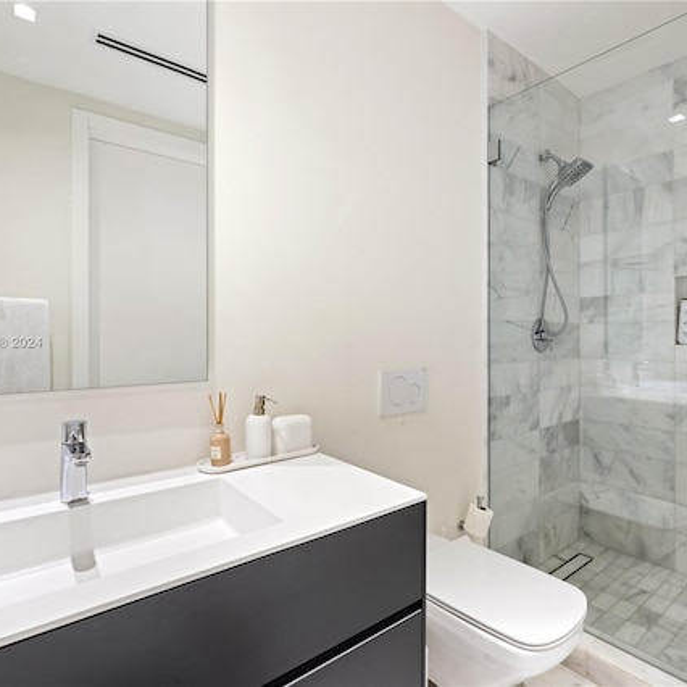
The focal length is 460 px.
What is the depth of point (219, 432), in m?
1.084
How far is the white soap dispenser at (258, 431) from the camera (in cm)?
113.9
